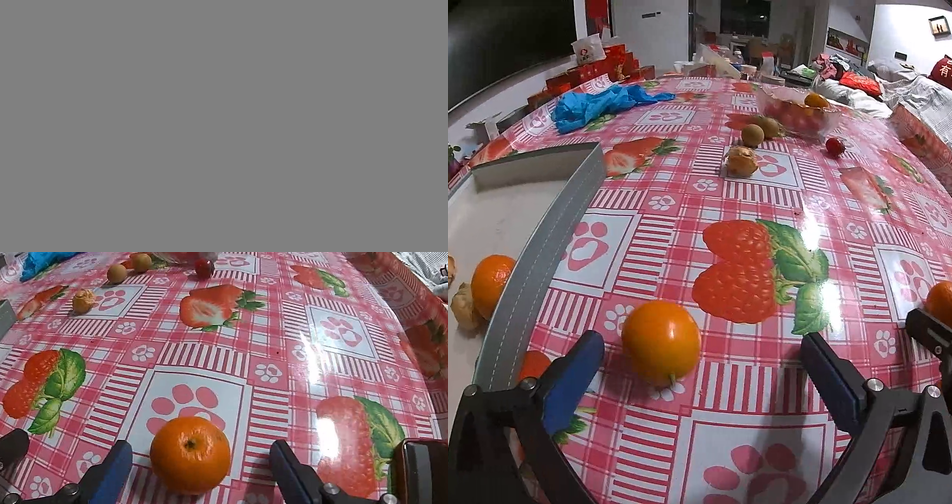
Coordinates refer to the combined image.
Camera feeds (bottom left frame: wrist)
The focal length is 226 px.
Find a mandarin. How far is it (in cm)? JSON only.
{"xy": [189, 454], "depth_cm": 9.2}
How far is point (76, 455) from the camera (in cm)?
12.2
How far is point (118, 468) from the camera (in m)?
0.091
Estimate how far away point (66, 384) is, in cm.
15.7
